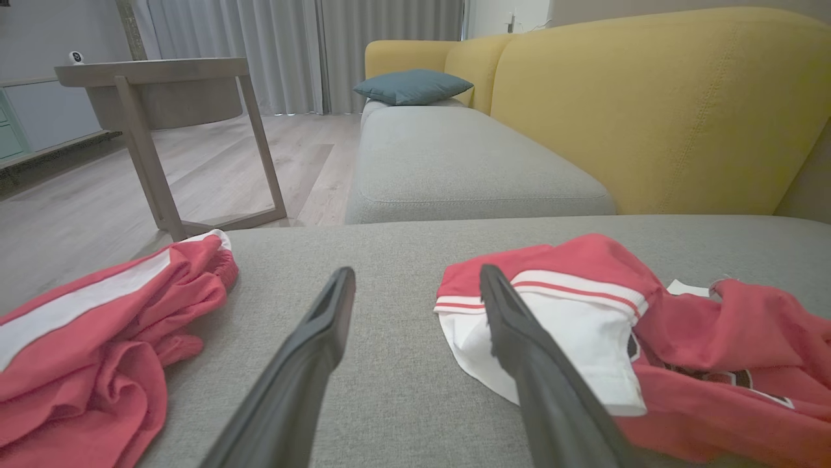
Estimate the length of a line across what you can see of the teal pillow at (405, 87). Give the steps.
True span ≈ 64.4 cm
Edges: (354, 87), (471, 87)
Span in the image = 471 − 354 = 117 px
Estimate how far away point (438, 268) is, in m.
0.331
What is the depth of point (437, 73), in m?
1.725
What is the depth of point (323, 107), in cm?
345.0
